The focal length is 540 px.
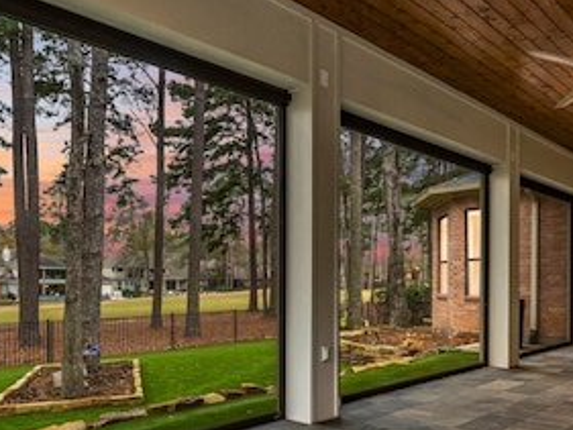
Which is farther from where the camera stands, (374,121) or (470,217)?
(470,217)

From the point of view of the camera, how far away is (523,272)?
859 centimetres

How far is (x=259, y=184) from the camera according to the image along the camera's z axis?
6.00 m

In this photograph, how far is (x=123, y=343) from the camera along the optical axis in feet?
16.6

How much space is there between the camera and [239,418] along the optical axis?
4.15 m

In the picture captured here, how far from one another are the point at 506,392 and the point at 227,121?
12.6 ft

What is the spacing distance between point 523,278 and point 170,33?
7158 mm

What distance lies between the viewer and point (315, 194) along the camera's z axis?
4.22 metres

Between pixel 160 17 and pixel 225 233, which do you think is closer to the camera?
pixel 160 17

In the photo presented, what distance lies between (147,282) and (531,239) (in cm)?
626

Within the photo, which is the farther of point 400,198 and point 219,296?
point 400,198

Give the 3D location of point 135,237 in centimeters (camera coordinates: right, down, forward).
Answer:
(-136, 24, 511)

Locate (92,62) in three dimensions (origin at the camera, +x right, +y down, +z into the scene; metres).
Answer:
(-1.65, -1.28, 5.07)

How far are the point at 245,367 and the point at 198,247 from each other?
1.45 meters

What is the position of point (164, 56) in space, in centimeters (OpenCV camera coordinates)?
(-75, -97, 364)

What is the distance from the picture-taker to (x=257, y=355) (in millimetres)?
5999

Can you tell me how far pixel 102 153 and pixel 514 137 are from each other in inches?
189

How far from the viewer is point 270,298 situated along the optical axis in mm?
4861

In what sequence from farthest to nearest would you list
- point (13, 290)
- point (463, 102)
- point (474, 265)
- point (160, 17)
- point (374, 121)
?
1. point (474, 265)
2. point (463, 102)
3. point (374, 121)
4. point (13, 290)
5. point (160, 17)

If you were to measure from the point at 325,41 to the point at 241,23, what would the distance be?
853 mm

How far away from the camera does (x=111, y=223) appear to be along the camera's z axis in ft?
16.4

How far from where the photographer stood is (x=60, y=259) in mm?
4606

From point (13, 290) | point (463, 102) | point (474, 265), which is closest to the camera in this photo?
point (13, 290)
